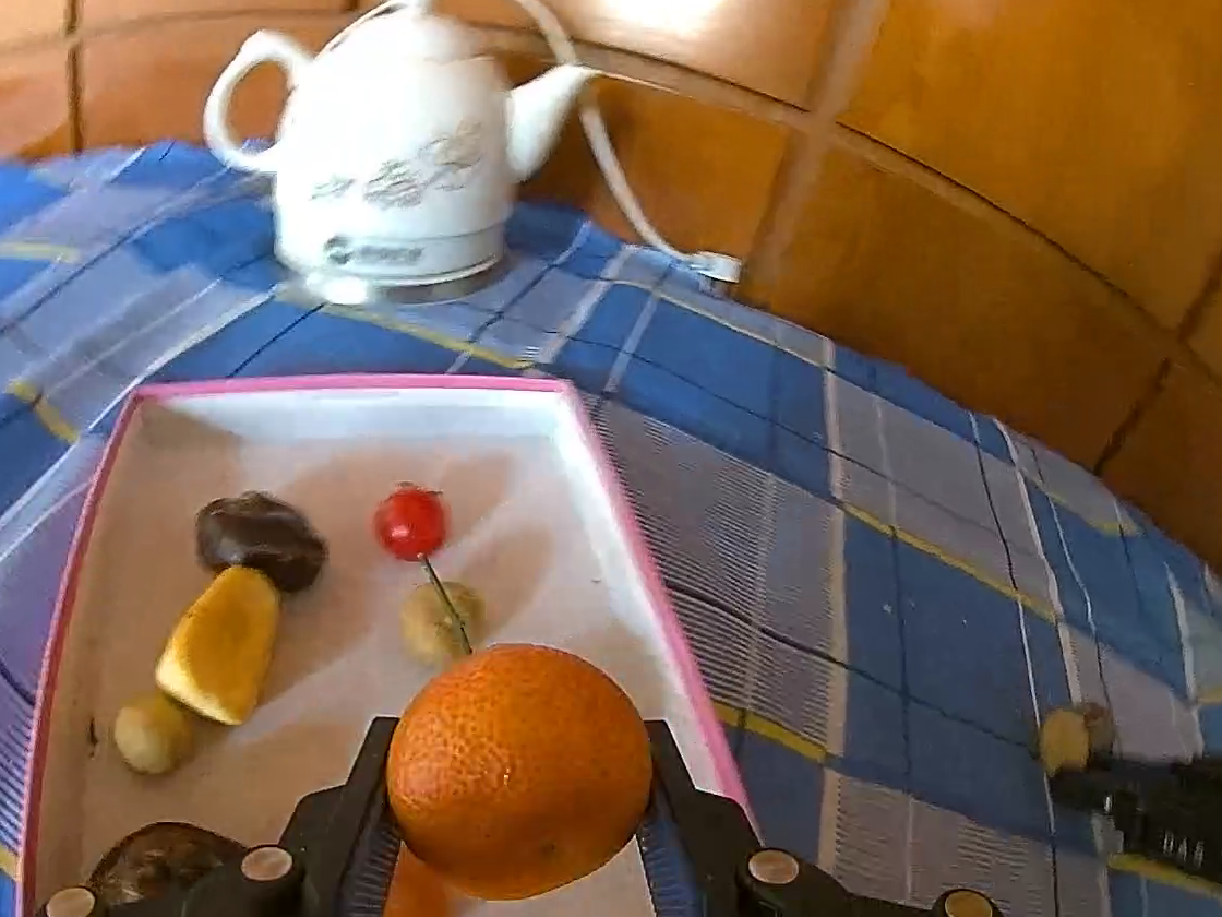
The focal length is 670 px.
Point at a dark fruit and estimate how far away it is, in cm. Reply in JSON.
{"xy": [258, 538], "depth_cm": 19.4}
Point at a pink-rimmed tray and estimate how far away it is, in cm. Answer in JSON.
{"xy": [619, 515], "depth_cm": 23.3}
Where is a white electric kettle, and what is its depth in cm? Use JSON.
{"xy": [400, 170], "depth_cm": 30.7}
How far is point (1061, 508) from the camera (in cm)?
38.7
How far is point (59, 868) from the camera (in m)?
0.13
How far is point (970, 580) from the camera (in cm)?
30.7
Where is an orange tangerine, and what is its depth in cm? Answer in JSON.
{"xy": [518, 770], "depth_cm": 8.8}
